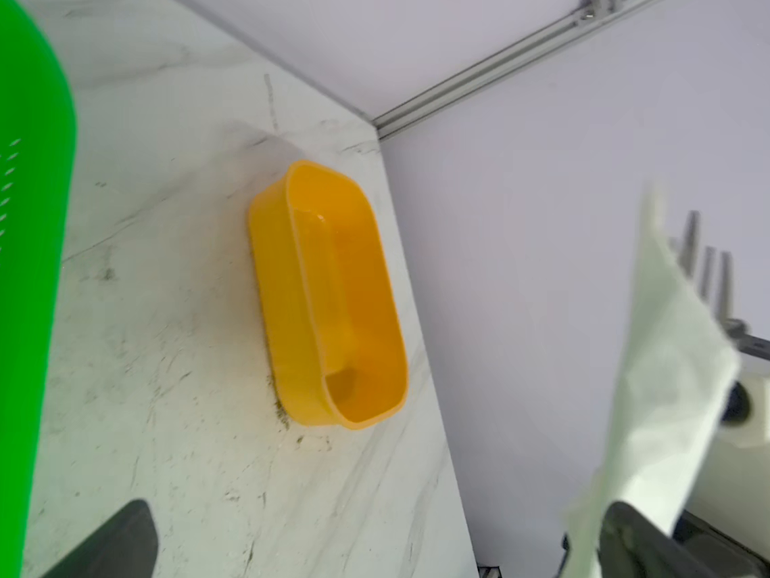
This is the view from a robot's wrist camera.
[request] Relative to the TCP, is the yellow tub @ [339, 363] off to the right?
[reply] no
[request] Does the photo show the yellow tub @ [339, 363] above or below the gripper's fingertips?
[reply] above
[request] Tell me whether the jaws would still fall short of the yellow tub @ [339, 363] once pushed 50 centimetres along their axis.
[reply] no
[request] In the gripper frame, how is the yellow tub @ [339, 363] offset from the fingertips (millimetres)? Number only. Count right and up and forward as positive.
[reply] -45, -233, 356
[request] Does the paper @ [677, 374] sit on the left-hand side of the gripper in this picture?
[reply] no
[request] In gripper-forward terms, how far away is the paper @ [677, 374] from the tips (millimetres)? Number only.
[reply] 39
